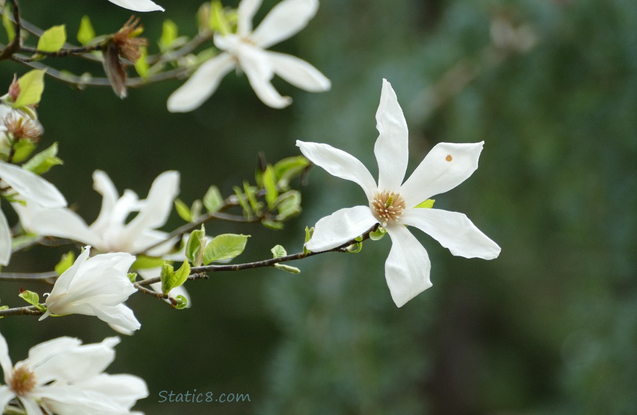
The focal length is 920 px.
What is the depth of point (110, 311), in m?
0.379
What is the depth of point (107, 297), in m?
0.379
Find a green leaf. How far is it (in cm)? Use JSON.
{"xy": [225, 248], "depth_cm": 42.3}
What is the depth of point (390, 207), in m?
0.416
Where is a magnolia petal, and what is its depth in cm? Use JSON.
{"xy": [390, 140], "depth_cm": 41.2}
